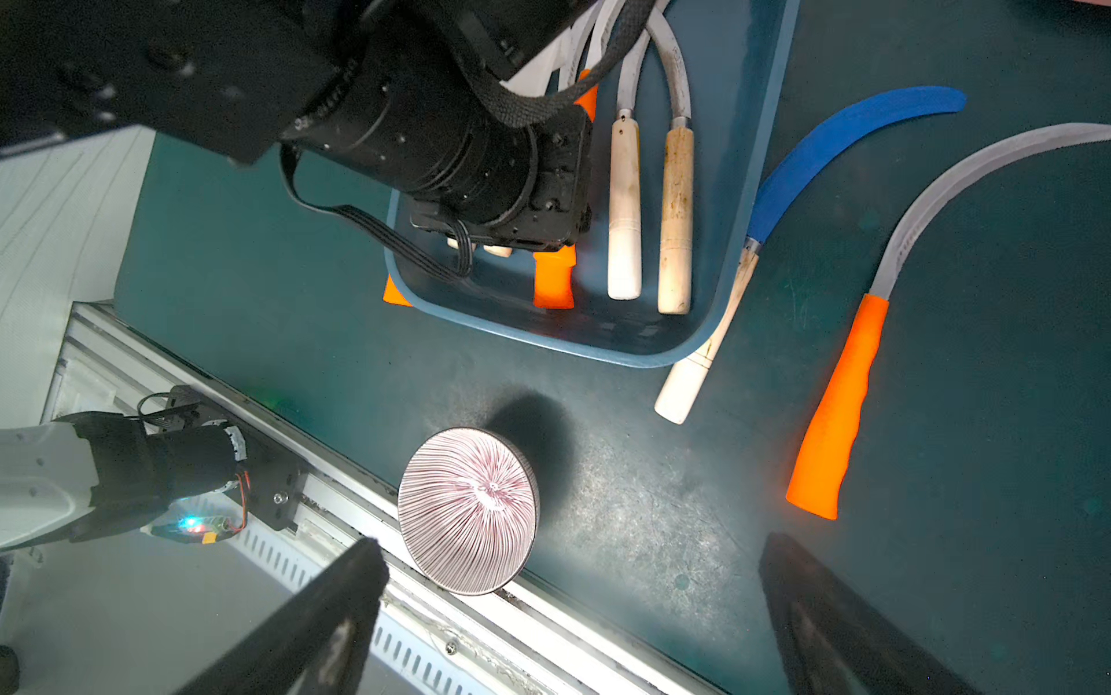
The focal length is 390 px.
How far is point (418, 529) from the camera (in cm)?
30.6
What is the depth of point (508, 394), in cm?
34.5
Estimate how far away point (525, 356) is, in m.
0.342
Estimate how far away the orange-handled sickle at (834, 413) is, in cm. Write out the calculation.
Real size ≈ 14.3 cm
Opposite edges: (810, 511), (862, 299)
Apparent size = sqrt((862 - 810)^2 + (511 - 299)^2) = 218 px
Distance = focal length * real size / apparent size = 390 * 14.3 / 218 = 25.6 cm
